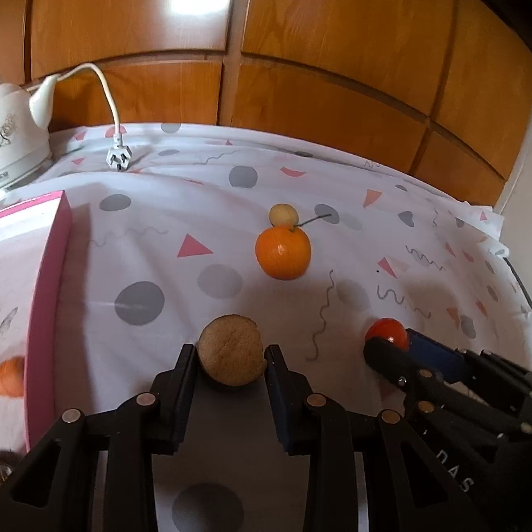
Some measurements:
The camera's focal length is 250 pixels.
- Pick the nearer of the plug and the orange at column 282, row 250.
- The orange
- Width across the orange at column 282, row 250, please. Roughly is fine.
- Around 4 cm
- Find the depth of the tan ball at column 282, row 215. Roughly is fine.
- Around 21 cm
